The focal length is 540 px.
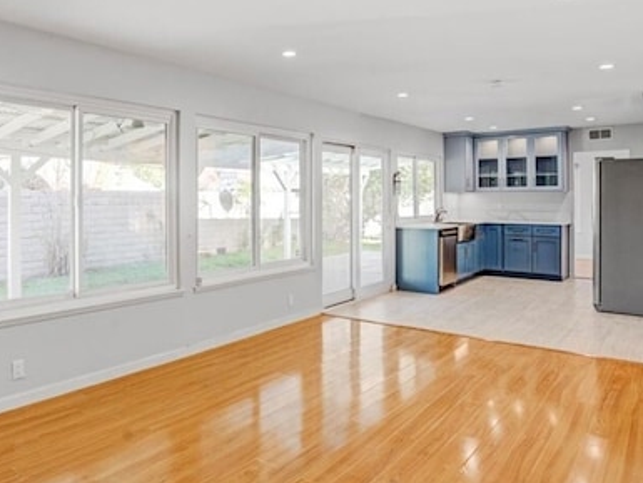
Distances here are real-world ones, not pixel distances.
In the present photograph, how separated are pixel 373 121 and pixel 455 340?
11.0 feet

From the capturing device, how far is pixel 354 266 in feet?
23.5

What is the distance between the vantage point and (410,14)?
3.38 m

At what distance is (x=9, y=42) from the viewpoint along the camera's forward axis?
3.19 m

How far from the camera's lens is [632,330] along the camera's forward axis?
18.9ft

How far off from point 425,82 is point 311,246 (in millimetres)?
2107

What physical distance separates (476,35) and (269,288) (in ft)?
9.87

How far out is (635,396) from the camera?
3.91m

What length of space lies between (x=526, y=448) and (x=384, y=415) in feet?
2.57

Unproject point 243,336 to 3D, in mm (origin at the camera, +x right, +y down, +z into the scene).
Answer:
(-761, 900, 5149)

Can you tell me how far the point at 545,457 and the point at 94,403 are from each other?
2646 mm

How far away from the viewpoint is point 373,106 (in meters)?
6.59

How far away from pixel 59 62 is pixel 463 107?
16.2 ft

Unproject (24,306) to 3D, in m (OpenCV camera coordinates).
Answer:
(-2.00, 0.44, 3.46)

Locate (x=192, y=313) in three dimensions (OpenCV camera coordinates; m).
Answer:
(-1.12, 0.62, 4.63)

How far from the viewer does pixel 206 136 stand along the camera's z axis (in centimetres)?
483

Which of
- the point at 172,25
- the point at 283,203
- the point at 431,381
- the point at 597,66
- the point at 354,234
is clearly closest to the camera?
the point at 172,25

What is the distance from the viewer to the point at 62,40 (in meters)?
3.50

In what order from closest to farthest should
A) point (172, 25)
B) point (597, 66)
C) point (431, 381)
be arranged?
point (172, 25), point (431, 381), point (597, 66)

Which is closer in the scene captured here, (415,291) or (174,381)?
(174,381)

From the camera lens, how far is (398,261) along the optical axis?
797 centimetres

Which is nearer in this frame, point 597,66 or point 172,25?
point 172,25
